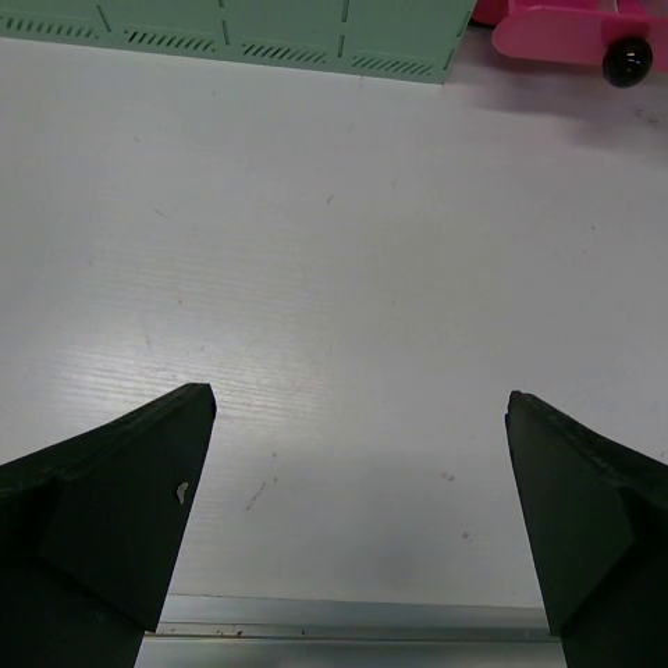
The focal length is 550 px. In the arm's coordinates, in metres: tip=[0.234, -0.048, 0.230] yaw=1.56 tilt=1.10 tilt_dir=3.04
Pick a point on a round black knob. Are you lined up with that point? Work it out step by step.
Round black knob: at (631, 56)
Going straight down, the gripper lands at: (312, 433)
Error right in the image ~ 0.189 m
Error up in the image ~ 0.234 m
Image right, in the arm's axes = (cos(yaw), sin(yaw)) = (cos(1.56), sin(1.56)) = (0.011, 1.000)
Image up, in the arm's axes = (-sin(yaw), cos(yaw)) = (-1.000, 0.011)
Move = error right * image right + error up * image up = 0.189 * (0.011, 1.000) + 0.234 * (-1.000, 0.011) = (-0.232, 0.192) m
Goal = tip + move = (0.234, -0.048) + (-0.232, 0.192) = (0.002, 0.144) m
Length of the move = sqrt((-0.232)**2 + 0.192**2) = 0.301 m
Lined up (within 0.02 m)? 0.301 >= 0.02, so no
